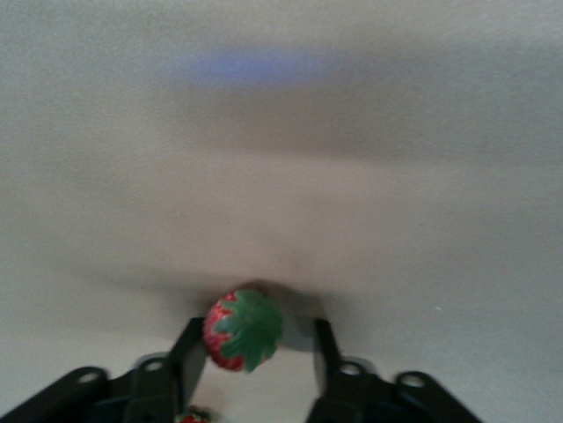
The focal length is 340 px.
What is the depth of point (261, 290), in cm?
14.4
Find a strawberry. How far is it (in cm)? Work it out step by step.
Position in the image: (243, 322)
Endpoints: (209, 354), (275, 305)
Span in pixels = sqrt((275 - 209)**2 + (354 - 305)**2) = 82 px
Actual span ~ 3.1 cm
Distance from the camera = focal length * actual span / span in pixels = 340 * 3.1 / 82 = 12.9 cm
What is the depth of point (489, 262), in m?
0.131
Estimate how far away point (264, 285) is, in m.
0.143
